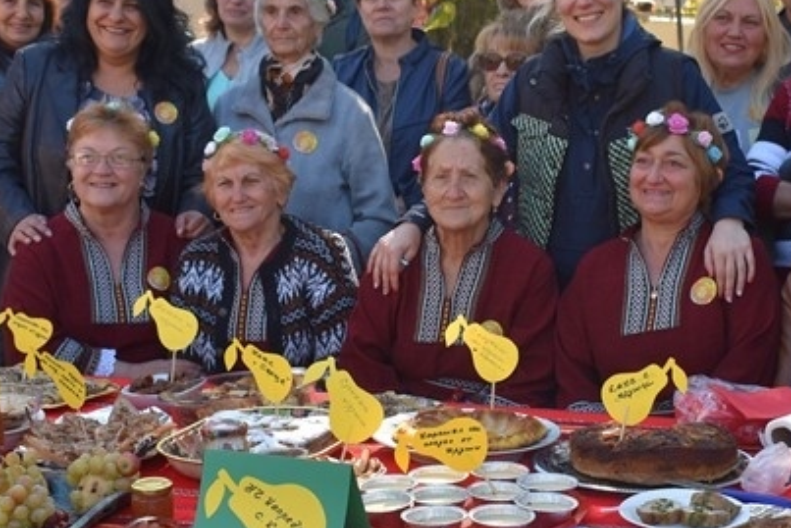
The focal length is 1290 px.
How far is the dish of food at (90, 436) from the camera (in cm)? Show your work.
Edges: (25, 440), (174, 423)
True size ≈ 34.2 cm
Apparent size = sqrt((174 - 25)^2 + (440 - 423)^2) = 150 px
Distance = focal length * true size / apparent size = 1290 * 34.2 / 150 = 294.1 cm
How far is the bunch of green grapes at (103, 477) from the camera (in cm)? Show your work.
Edges: (69, 493), (139, 461)
True size ≈ 15.4 cm
Apparent size = sqrt((139 - 69)^2 + (493 - 461)^2) = 77 px
Distance = focal length * true size / apparent size = 1290 * 15.4 / 77 = 258.0 cm
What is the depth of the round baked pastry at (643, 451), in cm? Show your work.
Edges: (568, 455), (739, 454)
True size ≈ 36.3 cm
Apparent size = sqrt((739 - 568)^2 + (455 - 454)^2) = 171 px
Distance = focal length * true size / apparent size = 1290 * 36.3 / 171 = 273.8 cm
